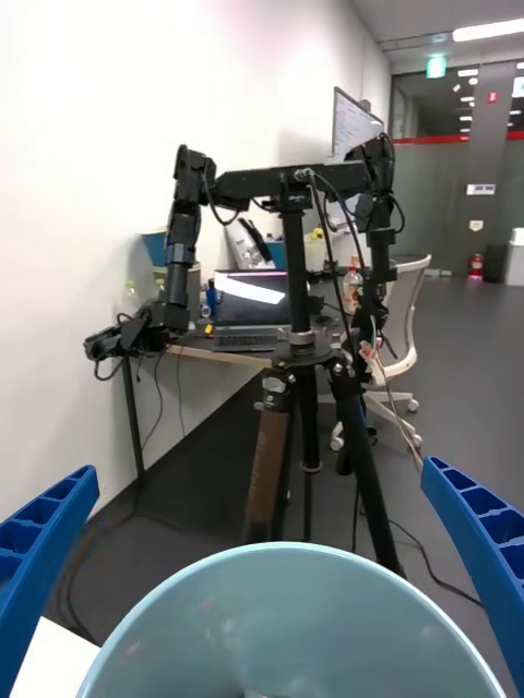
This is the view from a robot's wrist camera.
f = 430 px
Work out how far the spot at (440, 411) is from the camera's viewpoint. I need it in feet.
Roughly 8ft.
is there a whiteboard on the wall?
yes, on the wall at the back
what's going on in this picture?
a gripper with blue fingers is over a light blue round container, with a black two-armed robot on a tripod stand and a cluttered desk behind it in an office.
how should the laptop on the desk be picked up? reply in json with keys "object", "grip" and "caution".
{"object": "laptop", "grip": "close the lid, then hold the base firmly from both sides", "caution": "check for attached cables and don't squeeze the screen"}
Checking: how far is the spot at (19, 26) from the spot at (354, 88), in feet?
Roughly 12ft.
